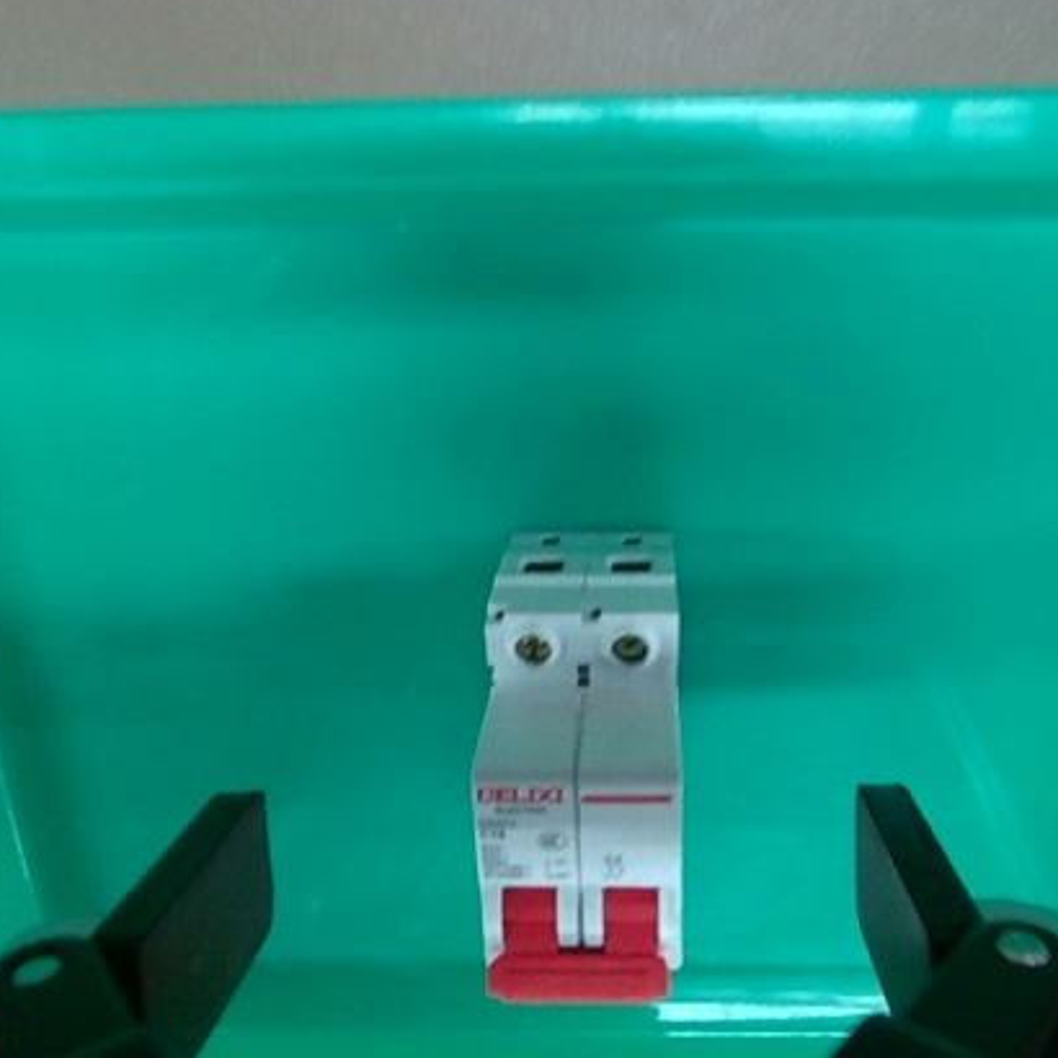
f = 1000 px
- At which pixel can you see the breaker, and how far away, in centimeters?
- (584, 788), 16.2 centimeters
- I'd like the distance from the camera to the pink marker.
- I can't answer that: there isn't a pink marker in the photo.
